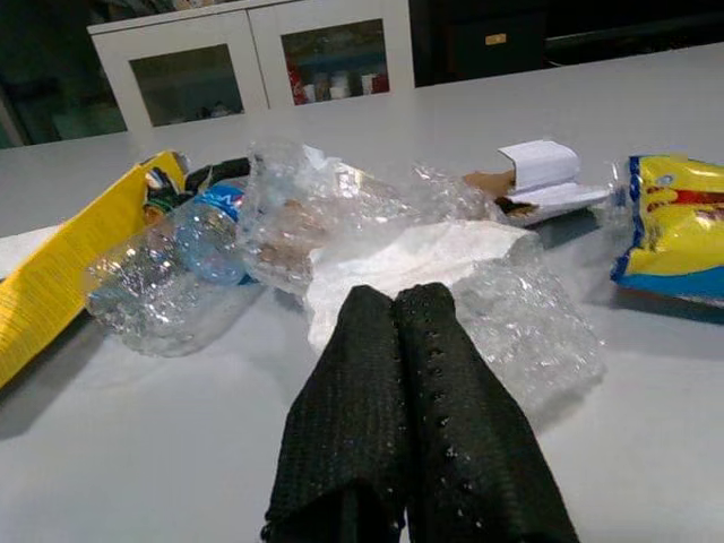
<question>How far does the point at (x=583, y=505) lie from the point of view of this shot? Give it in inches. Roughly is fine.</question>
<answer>Around 5 inches</answer>
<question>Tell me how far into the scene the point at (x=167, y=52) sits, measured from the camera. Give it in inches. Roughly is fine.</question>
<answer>Around 42 inches</answer>
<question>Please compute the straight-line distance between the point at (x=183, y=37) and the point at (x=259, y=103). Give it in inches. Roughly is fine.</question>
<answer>Around 9 inches</answer>
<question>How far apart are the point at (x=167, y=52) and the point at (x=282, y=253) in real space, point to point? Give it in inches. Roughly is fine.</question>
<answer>Around 43 inches</answer>
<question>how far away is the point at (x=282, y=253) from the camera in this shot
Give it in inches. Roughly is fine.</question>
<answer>Around 8 inches</answer>
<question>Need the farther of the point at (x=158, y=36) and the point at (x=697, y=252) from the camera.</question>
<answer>The point at (x=158, y=36)</answer>
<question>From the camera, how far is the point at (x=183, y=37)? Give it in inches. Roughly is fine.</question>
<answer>Around 42 inches</answer>
